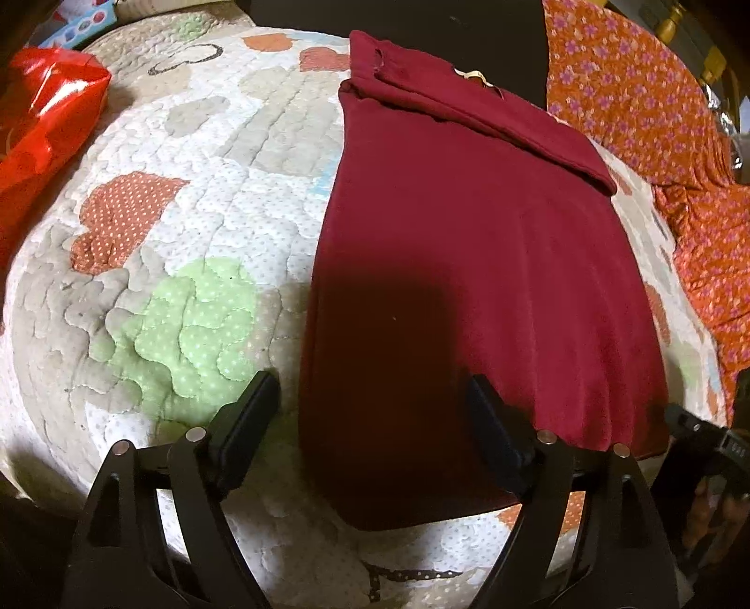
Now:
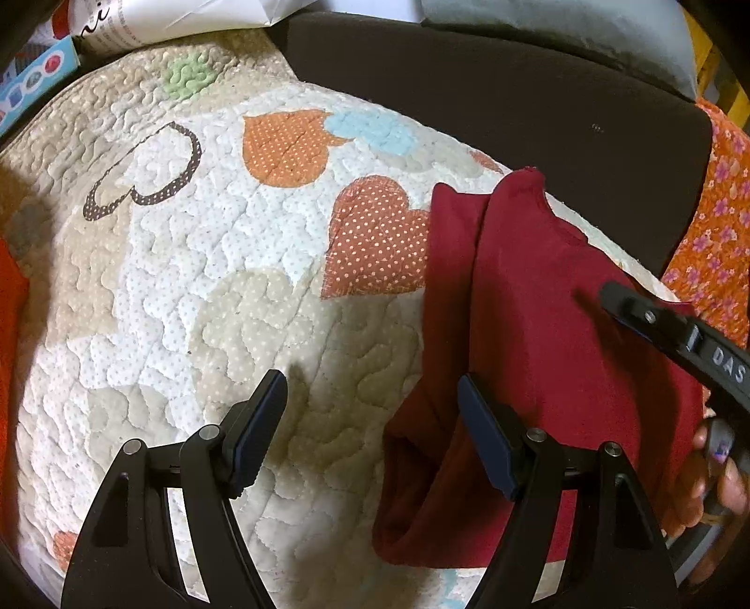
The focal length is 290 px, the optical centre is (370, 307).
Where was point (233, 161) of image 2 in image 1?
[243, 48]
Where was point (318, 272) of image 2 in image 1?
[297, 66]
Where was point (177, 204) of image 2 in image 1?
[218, 60]
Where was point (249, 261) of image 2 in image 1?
[264, 66]
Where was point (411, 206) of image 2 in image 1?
[338, 52]
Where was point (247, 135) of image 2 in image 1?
[246, 41]
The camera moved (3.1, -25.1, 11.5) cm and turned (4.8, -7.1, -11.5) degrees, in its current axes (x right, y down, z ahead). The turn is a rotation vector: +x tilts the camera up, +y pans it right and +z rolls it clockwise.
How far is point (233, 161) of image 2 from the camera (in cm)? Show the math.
Match in image 1: (243, 48)
Lens distortion: too large to triangulate
Depth by eye ~ 17.7 cm
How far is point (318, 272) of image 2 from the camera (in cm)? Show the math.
Match in image 1: (297, 66)
Lens distortion: too large to triangulate
Depth by eye ~ 15.9 cm
